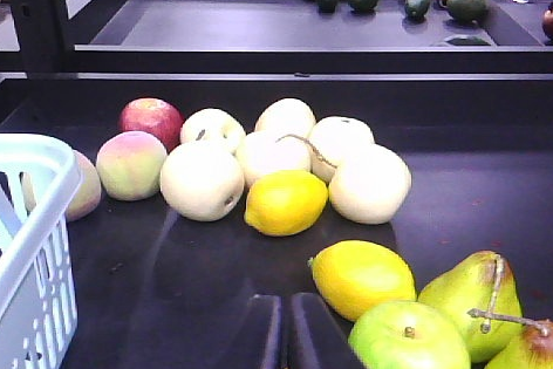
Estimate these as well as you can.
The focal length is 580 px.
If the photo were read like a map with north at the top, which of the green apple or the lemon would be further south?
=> the green apple
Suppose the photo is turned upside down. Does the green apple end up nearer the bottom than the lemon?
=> no
